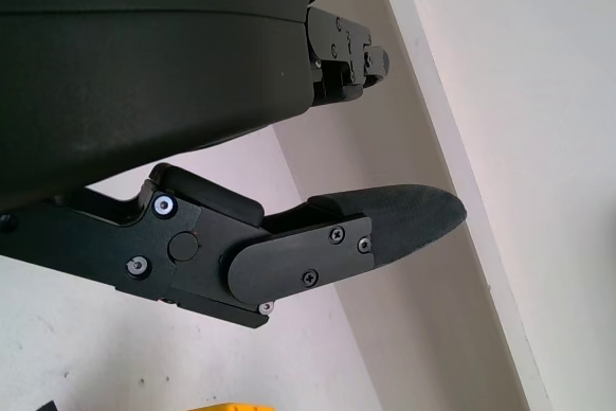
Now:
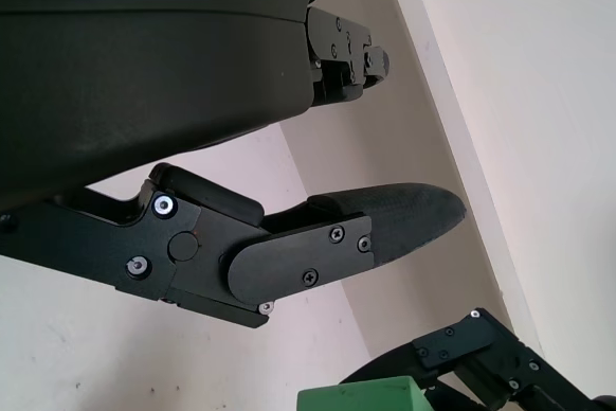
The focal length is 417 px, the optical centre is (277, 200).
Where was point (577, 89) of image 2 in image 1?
[564, 86]
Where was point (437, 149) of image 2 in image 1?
[427, 145]
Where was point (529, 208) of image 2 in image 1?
[517, 203]
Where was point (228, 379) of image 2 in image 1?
[218, 371]
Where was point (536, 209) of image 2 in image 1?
[523, 204]
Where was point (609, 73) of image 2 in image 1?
[595, 71]
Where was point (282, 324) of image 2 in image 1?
[272, 317]
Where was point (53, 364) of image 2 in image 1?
[41, 353]
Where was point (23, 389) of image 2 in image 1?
[10, 377]
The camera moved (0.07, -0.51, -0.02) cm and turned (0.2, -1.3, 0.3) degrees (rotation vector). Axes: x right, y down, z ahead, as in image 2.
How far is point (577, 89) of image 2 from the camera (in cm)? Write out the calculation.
In image 1: (564, 86)
Lens distortion: small
Without the rotation = (564, 86) rotated by (-0.2, 1.3, -0.3) degrees = (577, 84)
Parallax in y = 84 - 89 = -5 px, too small to triangulate
Estimated depth ~ 47.2 cm
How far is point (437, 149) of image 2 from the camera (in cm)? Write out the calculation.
In image 1: (427, 145)
Lens distortion: small
Without the rotation = (427, 145) rotated by (-0.2, 1.3, -0.3) degrees = (437, 145)
Parallax in y = 145 - 149 = -4 px, too small to triangulate
Estimated depth ~ 51.6 cm
